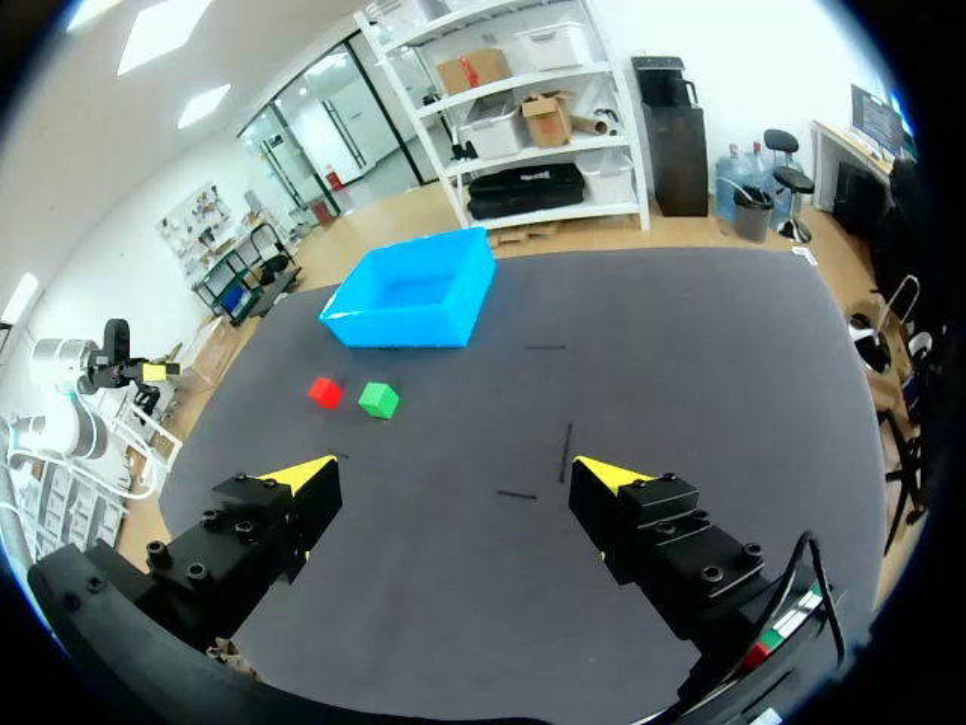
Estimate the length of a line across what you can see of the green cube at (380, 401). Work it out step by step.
True size: about 4.4 cm
Opposite edges: (362, 392), (396, 409)
Size in the image = sqrt((396 - 362)^2 + (409 - 392)^2) = 38 px
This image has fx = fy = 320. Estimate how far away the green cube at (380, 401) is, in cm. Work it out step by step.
Distance = focal length * true size / size in the image = 320 * 4.4 / 38 = 37.1 cm
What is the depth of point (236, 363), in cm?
65.5
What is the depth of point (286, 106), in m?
2.840
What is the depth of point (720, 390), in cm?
22.8
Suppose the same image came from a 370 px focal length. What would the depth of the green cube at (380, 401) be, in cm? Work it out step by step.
Distance = focal length * true size / size in the image = 370 * 4.4 / 38 = 42.8 cm
